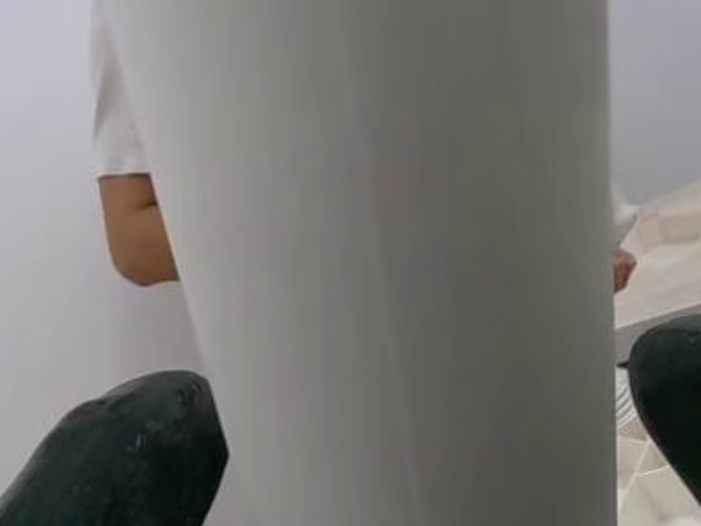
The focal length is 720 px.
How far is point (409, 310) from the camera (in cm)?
6.1
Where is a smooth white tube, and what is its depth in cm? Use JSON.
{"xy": [364, 63], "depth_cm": 5.6}
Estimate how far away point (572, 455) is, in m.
0.070
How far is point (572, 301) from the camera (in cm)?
6.7
